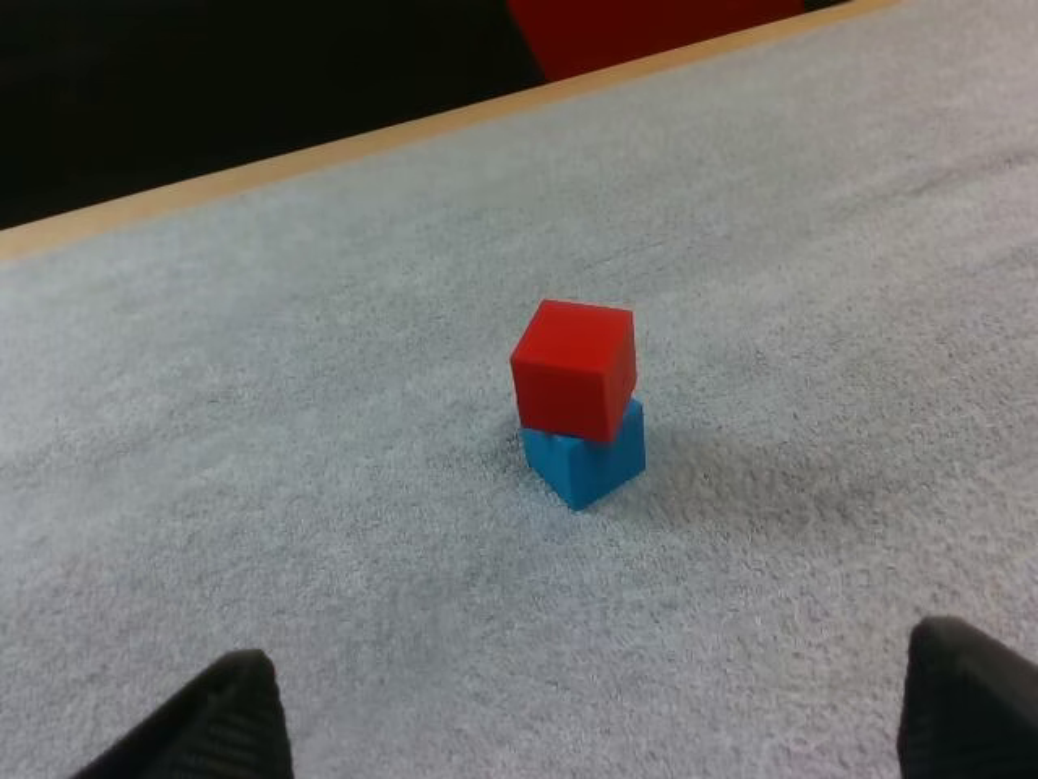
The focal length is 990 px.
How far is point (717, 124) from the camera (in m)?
0.667
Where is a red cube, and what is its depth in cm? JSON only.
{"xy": [574, 374], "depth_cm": 37.9}
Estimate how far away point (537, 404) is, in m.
0.398
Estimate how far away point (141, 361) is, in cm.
53.7
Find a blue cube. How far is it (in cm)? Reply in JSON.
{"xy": [581, 469], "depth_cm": 41.3}
